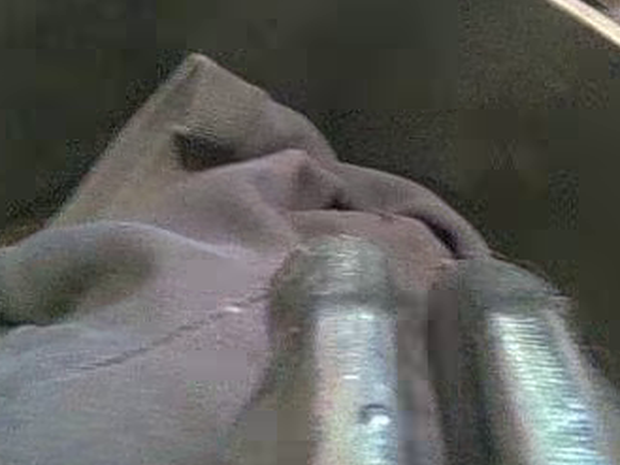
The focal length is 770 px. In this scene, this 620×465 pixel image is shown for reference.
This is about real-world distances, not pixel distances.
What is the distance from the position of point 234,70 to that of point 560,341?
0.757 ft

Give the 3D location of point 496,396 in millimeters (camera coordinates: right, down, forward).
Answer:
(16, 14, 67)

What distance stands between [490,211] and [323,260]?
24.9 cm

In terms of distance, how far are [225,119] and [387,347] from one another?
21.3cm

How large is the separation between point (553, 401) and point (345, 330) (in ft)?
0.064

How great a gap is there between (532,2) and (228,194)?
13.1cm

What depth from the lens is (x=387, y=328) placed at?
0.246 feet

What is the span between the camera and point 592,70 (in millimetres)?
276

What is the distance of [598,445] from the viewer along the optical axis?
61mm

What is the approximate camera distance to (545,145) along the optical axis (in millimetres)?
299

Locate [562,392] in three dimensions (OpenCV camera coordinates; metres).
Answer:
(0.022, 0.014, 0.065)

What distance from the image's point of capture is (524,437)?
0.207 feet

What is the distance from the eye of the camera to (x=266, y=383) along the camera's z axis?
2.83 inches

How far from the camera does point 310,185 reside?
26.0 cm

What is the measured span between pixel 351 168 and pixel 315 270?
0.194 m

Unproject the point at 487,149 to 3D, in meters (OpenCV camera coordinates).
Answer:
(0.072, -0.034, 0.309)

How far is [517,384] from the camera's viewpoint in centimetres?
6.7

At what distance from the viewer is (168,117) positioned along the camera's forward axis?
27.5 cm
